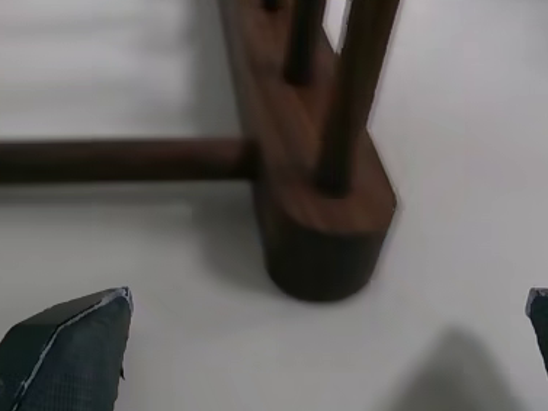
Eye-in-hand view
(1) between the spot at pixel [119, 401] and the spot at pixel [259, 87] which is further from camera
Solution: The spot at pixel [259, 87].
(2) How far away does the spot at pixel [185, 286] sit from the point where this was shot? Roughly is fine.
Solution: Approximately 4 in.
(3) Which would the camera see as farther away: the spot at pixel [301, 266] or the spot at pixel [207, 19]?
Solution: The spot at pixel [207, 19].
(4) Please determine how far apart the spot at pixel [185, 286] and the spot at pixel [207, 19] are. Roughly is fine.
Solution: Approximately 5 in.
(5) Give the depth of the spot at pixel [368, 105] relative to the camera. Roughly is fine.
Solution: Approximately 4 in.
(6) Next, the distance between the spot at pixel [502, 404] and the spot at pixel [119, 401]. Roughly is fine.
Solution: Approximately 3 in.
(7) Estimate the camera's range to the spot at pixel [502, 404]. Roughly is fine.
Solution: Approximately 4 in.
